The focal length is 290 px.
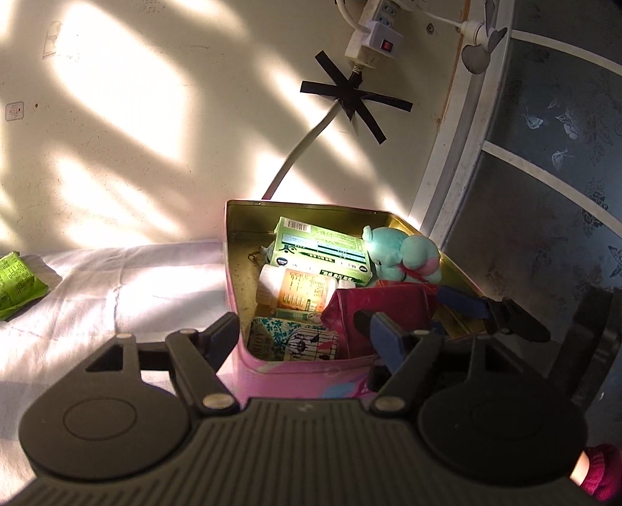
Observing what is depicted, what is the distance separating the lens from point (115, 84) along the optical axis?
0.262 metres

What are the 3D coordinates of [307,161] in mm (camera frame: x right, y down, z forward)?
(6, -144, 458)

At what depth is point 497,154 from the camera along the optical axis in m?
0.479

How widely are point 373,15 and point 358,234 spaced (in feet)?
1.223

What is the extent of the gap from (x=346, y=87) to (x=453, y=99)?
27.3 cm

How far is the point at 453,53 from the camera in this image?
44.8 centimetres

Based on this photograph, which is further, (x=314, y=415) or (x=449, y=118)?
(x=449, y=118)

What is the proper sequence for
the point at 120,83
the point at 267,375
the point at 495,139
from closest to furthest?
1. the point at 267,375
2. the point at 120,83
3. the point at 495,139

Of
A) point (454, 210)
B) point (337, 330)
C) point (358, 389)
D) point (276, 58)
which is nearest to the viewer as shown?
point (358, 389)

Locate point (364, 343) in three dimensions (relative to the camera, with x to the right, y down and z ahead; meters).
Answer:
(0.050, 0.078, 0.230)

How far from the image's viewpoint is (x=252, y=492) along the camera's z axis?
3.6cm

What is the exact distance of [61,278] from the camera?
0.918 ft

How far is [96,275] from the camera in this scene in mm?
309

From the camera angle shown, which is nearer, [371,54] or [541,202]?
[371,54]

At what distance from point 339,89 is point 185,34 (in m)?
0.245

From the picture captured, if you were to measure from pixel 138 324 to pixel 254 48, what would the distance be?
36.9 cm

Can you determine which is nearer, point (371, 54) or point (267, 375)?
point (267, 375)

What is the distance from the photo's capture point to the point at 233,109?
358 mm

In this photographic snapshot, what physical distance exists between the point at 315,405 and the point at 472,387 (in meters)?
0.041

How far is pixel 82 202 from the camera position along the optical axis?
0.320 meters

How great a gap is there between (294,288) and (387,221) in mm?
286

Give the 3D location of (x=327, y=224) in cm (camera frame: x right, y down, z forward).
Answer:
(4.0, -4.4, 49.0)

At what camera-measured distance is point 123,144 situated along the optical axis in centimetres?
31.1
